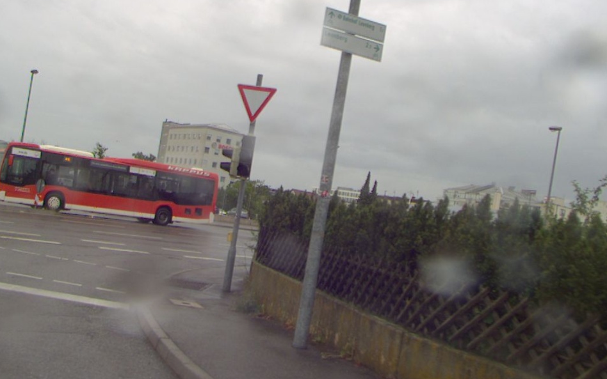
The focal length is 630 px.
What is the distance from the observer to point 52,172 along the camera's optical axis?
31.0m

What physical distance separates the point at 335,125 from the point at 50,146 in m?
25.6

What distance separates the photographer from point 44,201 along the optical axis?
1142 inches

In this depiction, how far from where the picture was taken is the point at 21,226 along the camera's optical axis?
805 inches

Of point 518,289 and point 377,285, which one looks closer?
point 518,289

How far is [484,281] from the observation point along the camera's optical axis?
5.97m

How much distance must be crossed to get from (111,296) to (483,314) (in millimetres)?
6188

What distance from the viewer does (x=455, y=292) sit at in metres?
5.80

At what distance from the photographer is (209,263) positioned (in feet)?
63.7

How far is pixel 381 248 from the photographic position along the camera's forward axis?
25.3ft

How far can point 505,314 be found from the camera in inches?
216

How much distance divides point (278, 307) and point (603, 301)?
5.16 m

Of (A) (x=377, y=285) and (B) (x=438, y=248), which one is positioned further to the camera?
(A) (x=377, y=285)

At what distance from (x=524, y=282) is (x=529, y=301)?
430mm

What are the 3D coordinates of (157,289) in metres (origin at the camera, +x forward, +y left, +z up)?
(11.38, 2.69, -1.77)

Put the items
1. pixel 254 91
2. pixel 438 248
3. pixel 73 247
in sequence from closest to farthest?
pixel 438 248 < pixel 254 91 < pixel 73 247

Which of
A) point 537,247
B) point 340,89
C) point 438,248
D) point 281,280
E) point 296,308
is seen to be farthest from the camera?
point 281,280

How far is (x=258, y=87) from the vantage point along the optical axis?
41.7 feet

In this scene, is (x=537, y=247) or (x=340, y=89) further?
(x=340, y=89)

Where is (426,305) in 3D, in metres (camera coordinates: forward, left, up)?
(6.38, -1.21, -1.11)

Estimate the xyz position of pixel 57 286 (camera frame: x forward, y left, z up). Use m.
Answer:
(9.76, 3.90, -1.48)

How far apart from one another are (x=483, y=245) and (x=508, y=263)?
0.89ft

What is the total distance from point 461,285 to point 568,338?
107cm
